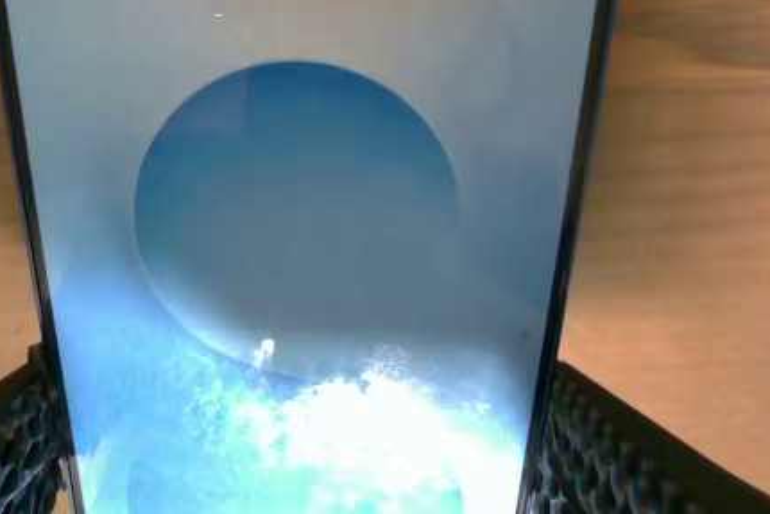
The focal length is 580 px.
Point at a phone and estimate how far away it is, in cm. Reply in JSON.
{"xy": [303, 40], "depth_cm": 7.1}
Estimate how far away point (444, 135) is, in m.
0.07
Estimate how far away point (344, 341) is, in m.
0.08
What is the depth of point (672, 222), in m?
0.10
